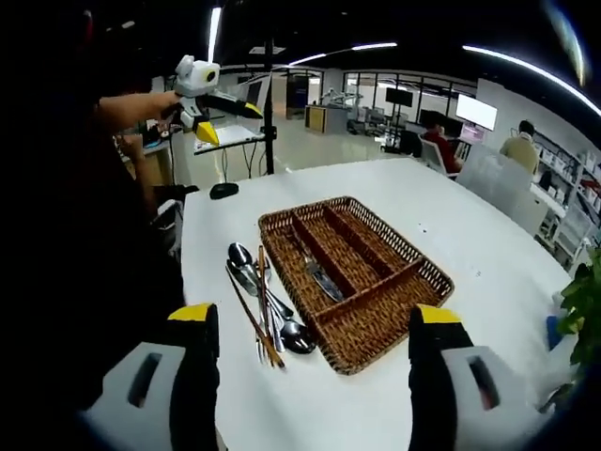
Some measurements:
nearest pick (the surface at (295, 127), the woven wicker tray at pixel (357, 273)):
woven wicker tray at pixel (357, 273)
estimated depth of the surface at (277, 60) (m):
5.11
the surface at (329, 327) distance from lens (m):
0.27
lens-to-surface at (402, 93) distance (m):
3.30
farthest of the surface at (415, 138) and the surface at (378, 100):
surface at (378, 100)
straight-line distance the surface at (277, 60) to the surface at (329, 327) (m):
7.49
